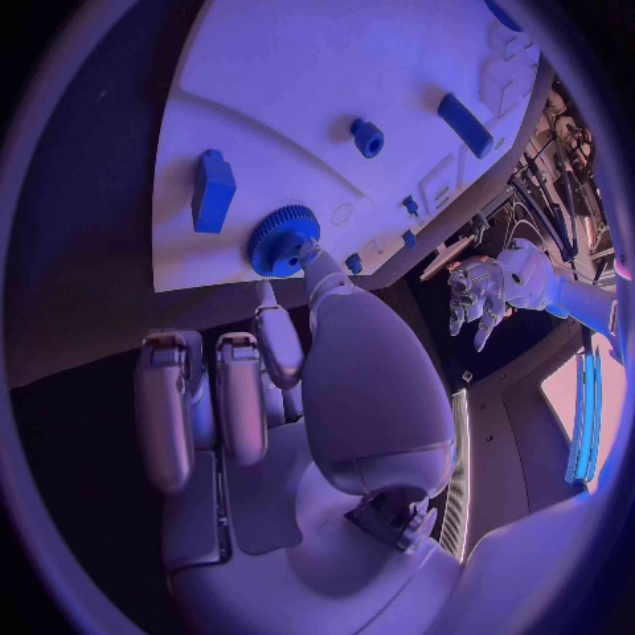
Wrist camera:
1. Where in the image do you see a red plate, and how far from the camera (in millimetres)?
red plate not visible
2. Say the depth of the spot at pixel <254, 249>.
115 mm
3. The spot at pixel <261, 212> closer than 70 mm to the lens?
nope
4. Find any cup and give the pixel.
not visible
5. how far away is the blue block located at <212, 189> from the camera in this shot
51 mm
